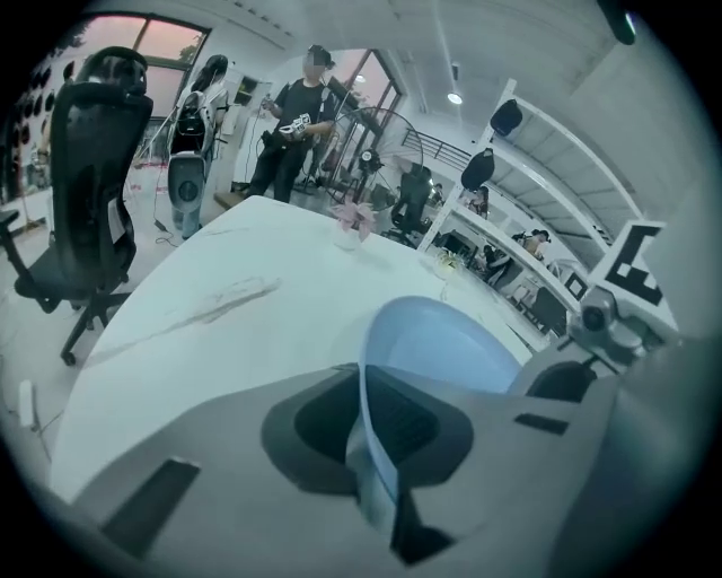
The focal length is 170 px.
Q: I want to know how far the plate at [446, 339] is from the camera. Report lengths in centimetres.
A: 19.1 cm
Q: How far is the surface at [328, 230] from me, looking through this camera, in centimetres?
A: 35.4 cm
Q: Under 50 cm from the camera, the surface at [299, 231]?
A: yes
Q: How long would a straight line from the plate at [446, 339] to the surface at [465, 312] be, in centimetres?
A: 18.1 cm
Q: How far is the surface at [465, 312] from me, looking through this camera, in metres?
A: 0.327 m
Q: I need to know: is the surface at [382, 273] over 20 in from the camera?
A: no
